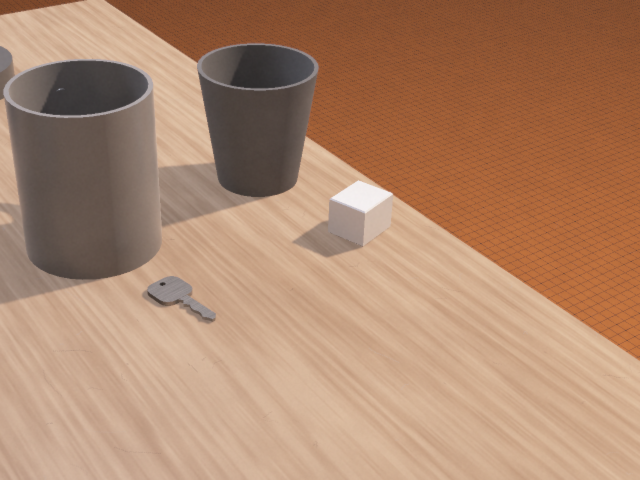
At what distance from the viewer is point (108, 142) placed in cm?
60.0

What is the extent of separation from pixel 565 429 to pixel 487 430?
4.3cm

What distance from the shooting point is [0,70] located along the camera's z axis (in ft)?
2.840

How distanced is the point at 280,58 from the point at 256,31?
117.43 inches

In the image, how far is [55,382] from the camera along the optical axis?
55.9cm

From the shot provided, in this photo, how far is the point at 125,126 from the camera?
60.3 cm

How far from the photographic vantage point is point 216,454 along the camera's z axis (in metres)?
0.516

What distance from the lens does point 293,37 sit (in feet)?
11.898

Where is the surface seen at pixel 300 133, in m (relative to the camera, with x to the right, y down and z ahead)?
(-0.014, -0.077, 0.728)

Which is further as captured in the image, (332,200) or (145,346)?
(332,200)

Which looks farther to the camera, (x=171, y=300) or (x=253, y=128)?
(x=253, y=128)

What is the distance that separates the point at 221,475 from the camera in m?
0.504

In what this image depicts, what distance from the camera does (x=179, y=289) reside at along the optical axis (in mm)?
634

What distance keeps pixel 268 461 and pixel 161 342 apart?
0.117 metres

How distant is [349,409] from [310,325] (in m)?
0.078

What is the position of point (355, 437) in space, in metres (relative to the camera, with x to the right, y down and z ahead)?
(0.019, 0.104, 0.530)

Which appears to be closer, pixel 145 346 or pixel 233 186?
pixel 145 346
